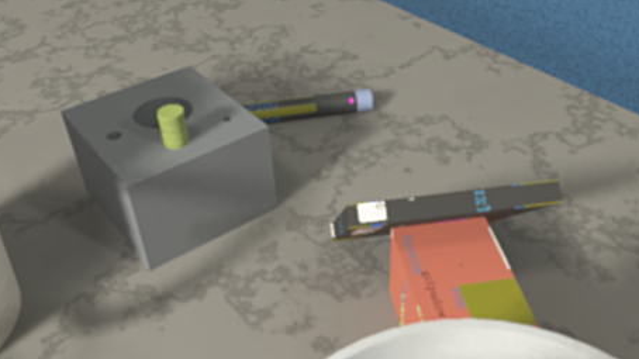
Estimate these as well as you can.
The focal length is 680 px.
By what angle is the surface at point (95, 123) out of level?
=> Roughly 0°.
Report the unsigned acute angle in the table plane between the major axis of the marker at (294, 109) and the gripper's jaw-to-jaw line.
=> Roughly 13°.
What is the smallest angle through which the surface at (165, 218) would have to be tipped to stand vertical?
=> Roughly 0°.
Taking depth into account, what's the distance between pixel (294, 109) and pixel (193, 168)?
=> Roughly 120 mm.
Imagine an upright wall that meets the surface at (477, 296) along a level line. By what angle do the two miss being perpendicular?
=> Roughly 0°.
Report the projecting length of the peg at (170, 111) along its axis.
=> Roughly 17 mm.
